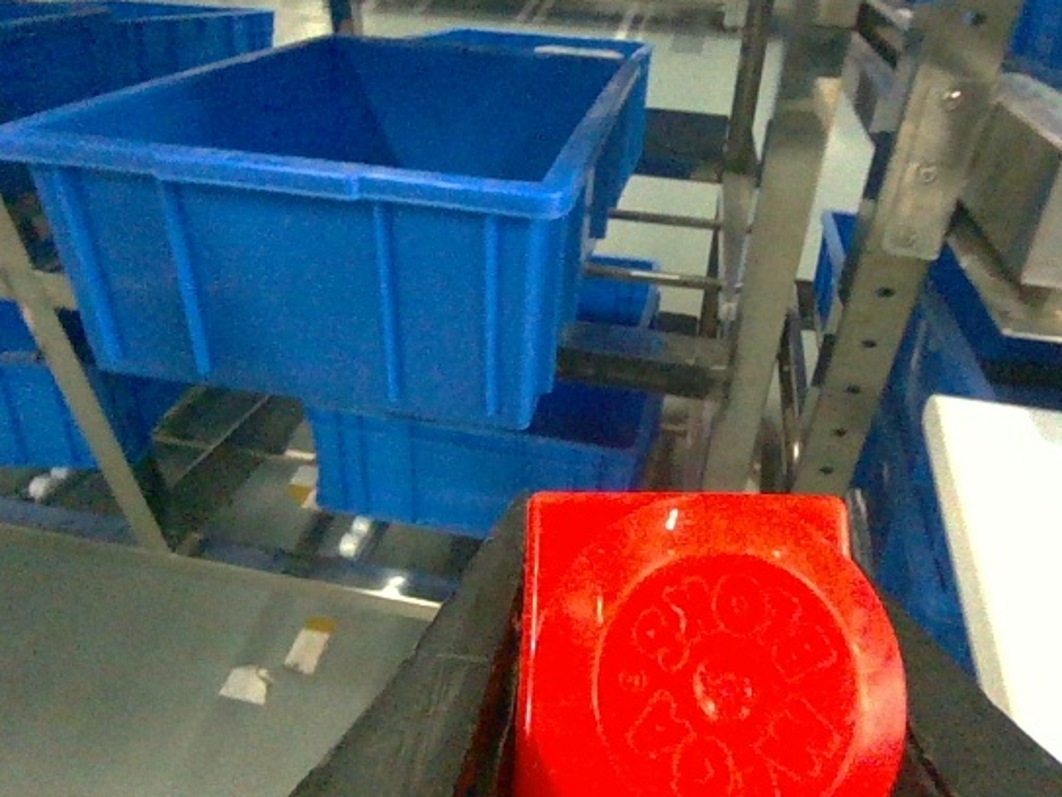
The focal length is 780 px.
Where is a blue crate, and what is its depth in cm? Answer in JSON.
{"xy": [326, 221], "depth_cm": 45.3}
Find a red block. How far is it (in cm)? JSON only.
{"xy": [709, 655], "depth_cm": 6.6}
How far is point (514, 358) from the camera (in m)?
0.49
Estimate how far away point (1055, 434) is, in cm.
48.6
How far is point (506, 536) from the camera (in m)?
0.08
